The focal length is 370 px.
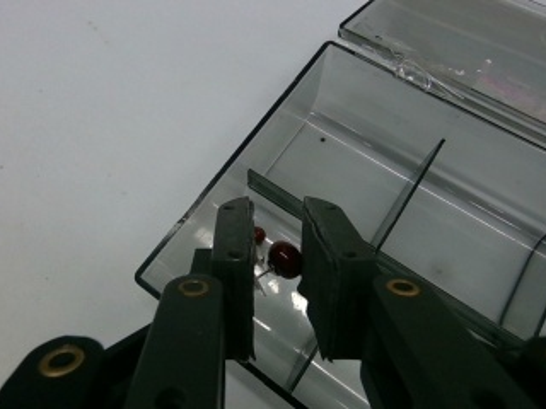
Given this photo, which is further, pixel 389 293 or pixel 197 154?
pixel 197 154

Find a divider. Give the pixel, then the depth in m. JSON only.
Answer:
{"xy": [405, 196], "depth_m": 0.162}

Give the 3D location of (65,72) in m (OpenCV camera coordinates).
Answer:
(-0.118, -0.076, 0.202)

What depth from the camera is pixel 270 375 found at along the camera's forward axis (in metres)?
0.147

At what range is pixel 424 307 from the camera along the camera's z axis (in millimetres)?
66

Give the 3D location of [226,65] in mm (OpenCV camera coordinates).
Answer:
(-27, -78, 207)

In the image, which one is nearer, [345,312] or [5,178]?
[345,312]

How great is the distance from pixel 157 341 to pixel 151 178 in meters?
0.136

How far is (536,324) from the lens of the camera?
0.135 meters

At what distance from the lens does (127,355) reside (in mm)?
63

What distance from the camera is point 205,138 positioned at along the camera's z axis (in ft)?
0.617

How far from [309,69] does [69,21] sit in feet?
0.543

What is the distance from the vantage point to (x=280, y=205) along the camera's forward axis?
0.165 m

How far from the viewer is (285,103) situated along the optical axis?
5.82 inches

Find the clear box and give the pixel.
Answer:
(360, 161)

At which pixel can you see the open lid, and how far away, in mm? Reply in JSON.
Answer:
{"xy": [499, 51], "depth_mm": 211}

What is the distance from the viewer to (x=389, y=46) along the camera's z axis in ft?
0.508

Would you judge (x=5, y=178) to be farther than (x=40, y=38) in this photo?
No

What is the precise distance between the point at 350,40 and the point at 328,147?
0.164 feet

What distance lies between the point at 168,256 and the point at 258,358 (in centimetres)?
5.9
